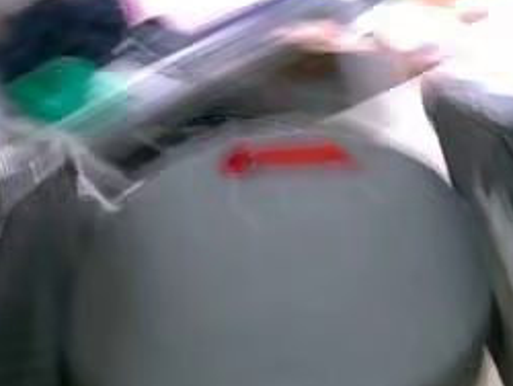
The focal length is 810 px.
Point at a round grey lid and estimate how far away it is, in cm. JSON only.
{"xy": [273, 319], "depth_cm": 7.9}
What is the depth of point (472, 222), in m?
0.086
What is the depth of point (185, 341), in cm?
8.1
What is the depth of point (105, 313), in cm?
8.7
